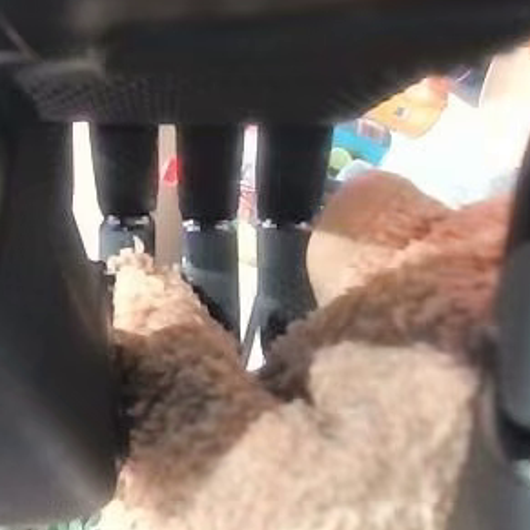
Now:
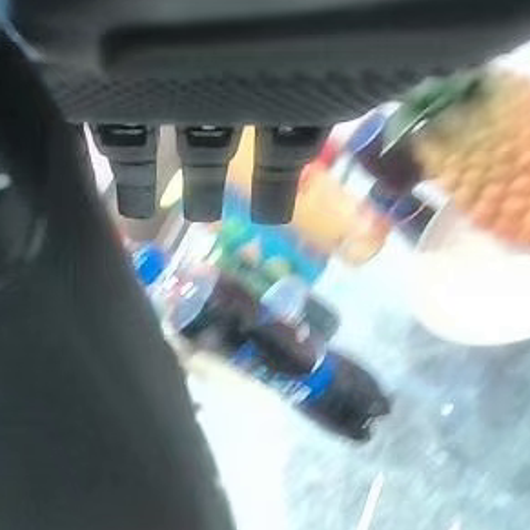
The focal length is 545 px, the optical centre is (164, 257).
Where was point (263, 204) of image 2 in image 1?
on the gripper
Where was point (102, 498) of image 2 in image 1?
moved
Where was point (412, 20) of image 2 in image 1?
on the gripper
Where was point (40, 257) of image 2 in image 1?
on the gripper
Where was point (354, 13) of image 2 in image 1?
on the gripper
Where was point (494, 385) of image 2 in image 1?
out of view
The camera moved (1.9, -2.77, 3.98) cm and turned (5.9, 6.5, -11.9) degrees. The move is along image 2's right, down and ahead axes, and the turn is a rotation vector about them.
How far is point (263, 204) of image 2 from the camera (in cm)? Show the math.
Match in image 1: it moves with the camera, so can't triangulate
Estimated depth ≈ 15.5 cm
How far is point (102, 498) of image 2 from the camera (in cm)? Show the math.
Match in image 1: it moved, so can't triangulate
Estimated depth ≈ 8.2 cm
